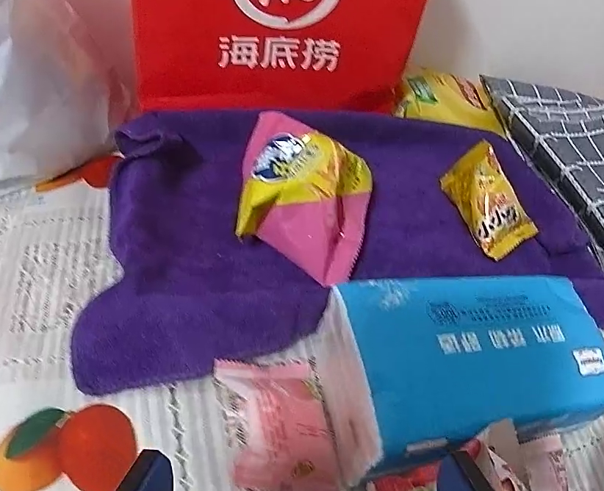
Find which of the tissue pack seen at (468, 359) and the yellow-pink snack seen at (306, 198) lies farther from the camera.
[1] the tissue pack [2] the yellow-pink snack
Answer:
2
how much deeper in the frame is the yellow snack seen at (490, 205) than the purple towel seen at (196, 271)
[1] 3.8 centimeters [2] 5.7 centimeters
Answer:
2
I'd like the distance from the camera to the point at (101, 196).
[1] 54.8 centimeters [2] 32.6 centimeters [3] 19.3 centimeters
Answer:
2
